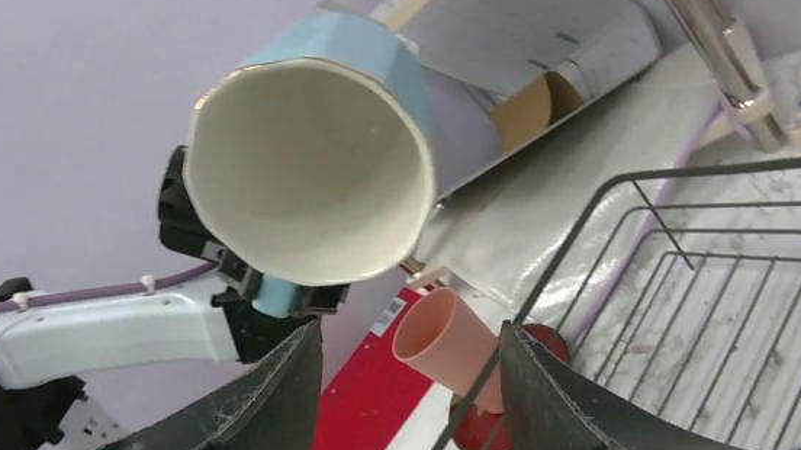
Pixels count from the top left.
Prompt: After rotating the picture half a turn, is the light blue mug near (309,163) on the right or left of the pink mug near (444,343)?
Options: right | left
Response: right

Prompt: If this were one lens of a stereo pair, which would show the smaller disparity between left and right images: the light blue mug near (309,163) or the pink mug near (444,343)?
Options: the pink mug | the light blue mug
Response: the pink mug

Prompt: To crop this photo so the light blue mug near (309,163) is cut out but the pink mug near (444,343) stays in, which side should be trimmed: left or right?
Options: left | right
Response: left

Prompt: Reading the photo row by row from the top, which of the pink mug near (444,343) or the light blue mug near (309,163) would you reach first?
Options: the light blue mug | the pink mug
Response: the light blue mug

